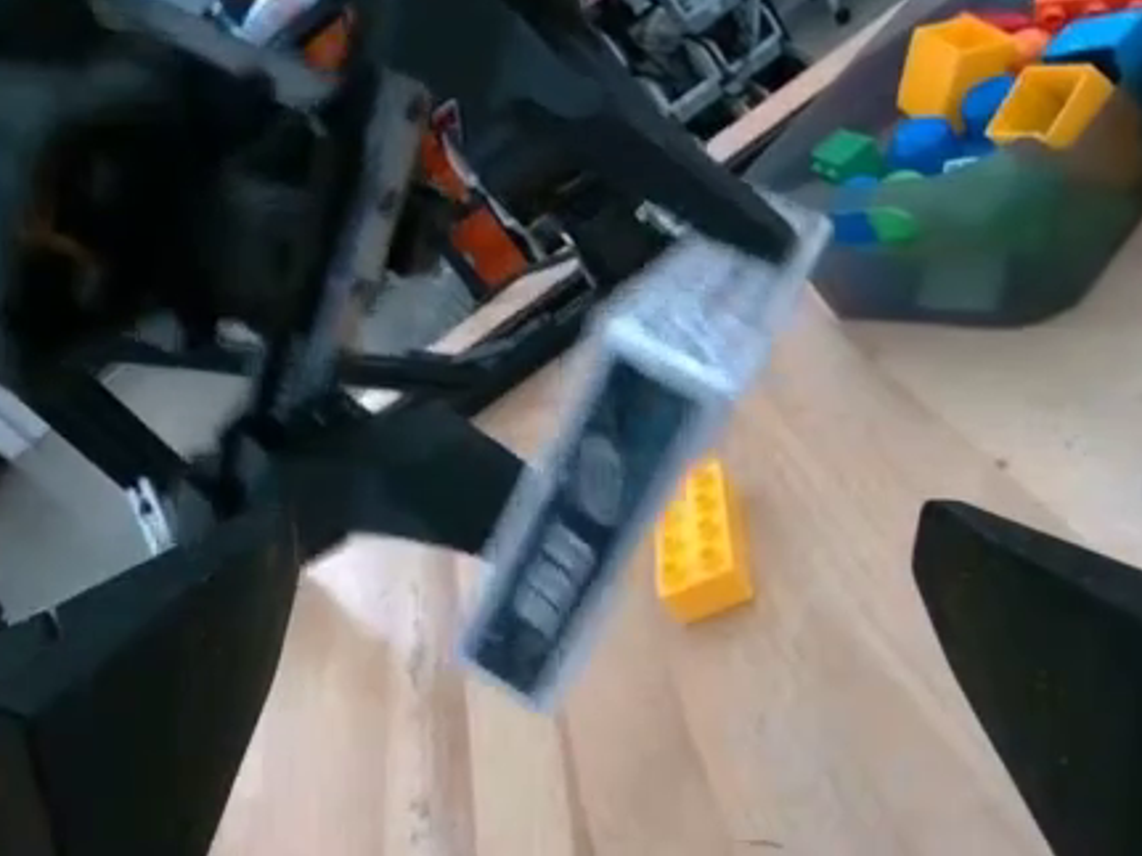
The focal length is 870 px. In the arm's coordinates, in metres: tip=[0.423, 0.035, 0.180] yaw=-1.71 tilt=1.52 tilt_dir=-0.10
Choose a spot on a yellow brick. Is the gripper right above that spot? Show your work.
Yellow brick: pixel (703, 539)
Going straight down, the gripper lands at: (615, 551)
Error right in the image ≈ -0.029 m (as if seen from straight overhead; perspective puts the point's pixel right of the landing spot)
Error up in the image ≈ 0.193 m
Image right, in the arm's axes = (cos(yaw), sin(yaw)) = (cos(-1.71), sin(-1.71)) = (-0.139, -0.990)
Image up, in the arm's axes = (-sin(yaw), cos(yaw)) = (0.990, -0.139)
Move = error right × image right + error up × image up = -0.029 × (-0.139, -0.990) + 0.193 × (0.990, -0.139) = (0.195, 0.002) m
Target = tip + move = (0.423, 0.035) + (0.195, 0.002) = (0.618, 0.037) m
Distance to move = √(0.195² + 0.002²) = 0.195 m
Lined up (within 0.02 m)? 0.195 ≥ 0.02, so no
